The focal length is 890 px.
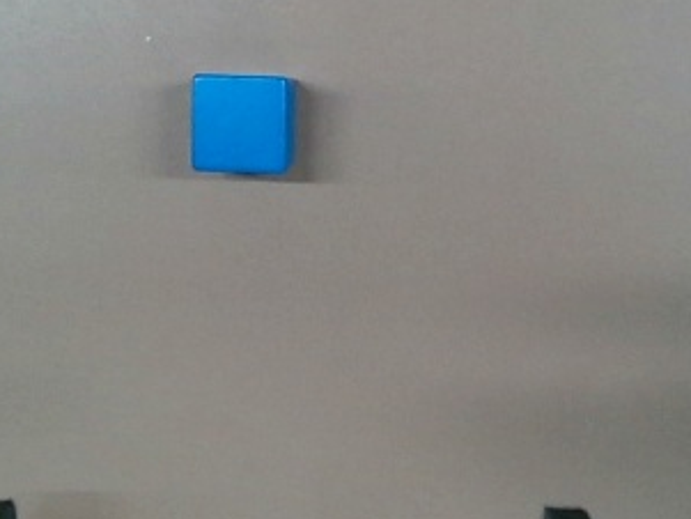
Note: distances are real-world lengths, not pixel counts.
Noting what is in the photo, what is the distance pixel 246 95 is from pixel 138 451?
0.759 feet

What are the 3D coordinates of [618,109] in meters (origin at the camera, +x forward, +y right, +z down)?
(0.494, 0.153, -0.085)

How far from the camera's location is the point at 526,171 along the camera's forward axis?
503 mm

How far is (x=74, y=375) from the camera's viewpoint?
0.534m

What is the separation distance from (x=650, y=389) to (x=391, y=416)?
153mm

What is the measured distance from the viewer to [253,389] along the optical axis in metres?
0.532

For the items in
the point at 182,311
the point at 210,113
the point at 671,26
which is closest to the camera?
the point at 210,113

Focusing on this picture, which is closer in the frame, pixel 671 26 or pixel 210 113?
pixel 210 113

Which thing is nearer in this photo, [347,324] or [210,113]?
[210,113]

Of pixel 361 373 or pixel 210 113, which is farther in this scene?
pixel 361 373

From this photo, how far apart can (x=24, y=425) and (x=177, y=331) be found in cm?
11.2

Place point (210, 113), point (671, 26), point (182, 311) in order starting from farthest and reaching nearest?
1. point (182, 311)
2. point (671, 26)
3. point (210, 113)

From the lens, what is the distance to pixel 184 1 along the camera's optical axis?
49.0 cm

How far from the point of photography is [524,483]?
0.538 meters

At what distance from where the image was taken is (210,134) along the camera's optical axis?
45.2cm

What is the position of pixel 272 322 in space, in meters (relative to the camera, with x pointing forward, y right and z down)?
(0.524, -0.043, 0.036)

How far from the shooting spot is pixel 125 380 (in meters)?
0.533

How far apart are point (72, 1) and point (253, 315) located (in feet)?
0.678

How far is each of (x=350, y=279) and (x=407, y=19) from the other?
0.495ft

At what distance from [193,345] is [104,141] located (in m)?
0.130

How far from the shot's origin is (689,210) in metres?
0.504

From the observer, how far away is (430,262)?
51.4 cm

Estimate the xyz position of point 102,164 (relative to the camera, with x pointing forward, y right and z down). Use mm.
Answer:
(509, -140, -55)
